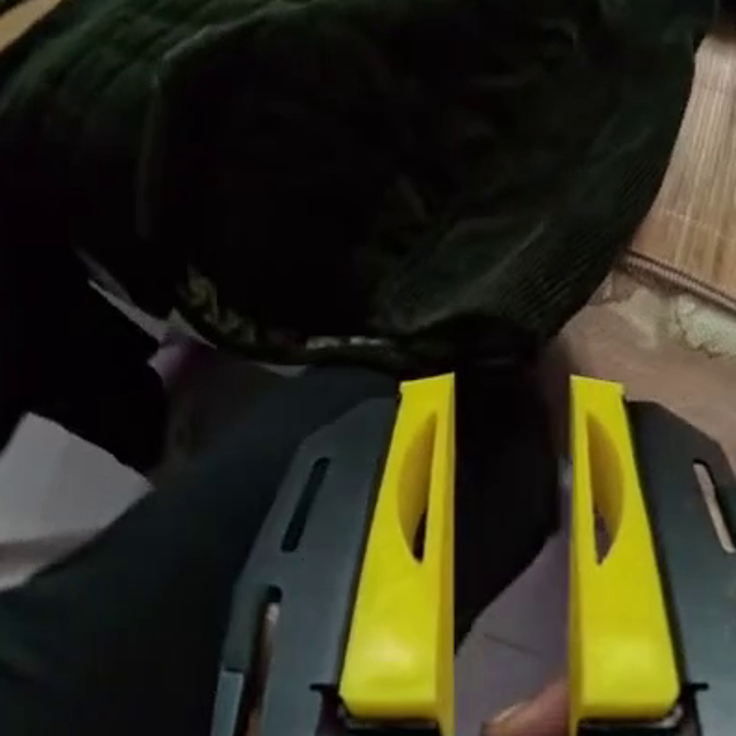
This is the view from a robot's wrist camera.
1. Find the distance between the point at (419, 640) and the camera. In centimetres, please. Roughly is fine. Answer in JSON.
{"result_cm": 6}
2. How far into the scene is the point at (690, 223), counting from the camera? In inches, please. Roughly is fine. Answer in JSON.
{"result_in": 10}
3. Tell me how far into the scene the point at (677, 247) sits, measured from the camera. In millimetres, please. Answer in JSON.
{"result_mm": 255}
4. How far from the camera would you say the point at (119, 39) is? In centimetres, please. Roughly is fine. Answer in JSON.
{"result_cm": 38}
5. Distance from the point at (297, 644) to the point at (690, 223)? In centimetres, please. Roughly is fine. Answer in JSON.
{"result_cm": 30}
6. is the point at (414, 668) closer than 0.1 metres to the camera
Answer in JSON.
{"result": true}
